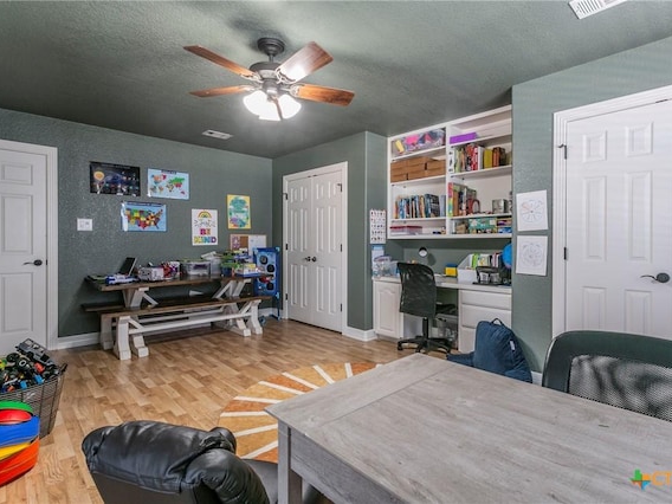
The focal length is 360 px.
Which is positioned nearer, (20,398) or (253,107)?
(20,398)

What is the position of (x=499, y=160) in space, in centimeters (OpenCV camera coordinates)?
(160, -89, 347)

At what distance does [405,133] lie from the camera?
425cm

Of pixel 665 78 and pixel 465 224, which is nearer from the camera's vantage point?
pixel 665 78

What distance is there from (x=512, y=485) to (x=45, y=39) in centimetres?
328

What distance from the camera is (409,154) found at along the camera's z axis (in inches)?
168

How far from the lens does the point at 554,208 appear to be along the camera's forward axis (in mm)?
2728

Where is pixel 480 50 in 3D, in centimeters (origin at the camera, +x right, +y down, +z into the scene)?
(97, -134, 238)

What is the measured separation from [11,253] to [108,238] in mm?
841

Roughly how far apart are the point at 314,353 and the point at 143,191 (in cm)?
289

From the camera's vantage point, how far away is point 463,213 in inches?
148

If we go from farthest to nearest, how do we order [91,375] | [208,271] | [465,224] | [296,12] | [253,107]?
[208,271] → [465,224] → [91,375] → [253,107] → [296,12]

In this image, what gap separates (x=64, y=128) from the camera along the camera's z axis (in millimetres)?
4057

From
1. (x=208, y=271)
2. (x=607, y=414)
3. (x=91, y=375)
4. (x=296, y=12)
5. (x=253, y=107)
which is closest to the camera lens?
(x=607, y=414)

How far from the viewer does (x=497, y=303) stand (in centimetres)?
318

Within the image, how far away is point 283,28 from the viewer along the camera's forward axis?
7.24 feet

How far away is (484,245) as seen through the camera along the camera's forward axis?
12.8 feet

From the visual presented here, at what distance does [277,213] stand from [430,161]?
2.51m

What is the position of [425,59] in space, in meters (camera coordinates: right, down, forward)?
(0.63, -1.34, 2.52)

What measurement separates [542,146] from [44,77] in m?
3.93

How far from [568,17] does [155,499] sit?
9.18 feet

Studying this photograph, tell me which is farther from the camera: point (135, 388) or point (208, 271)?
point (208, 271)

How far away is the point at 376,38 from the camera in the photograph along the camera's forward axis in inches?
89.3
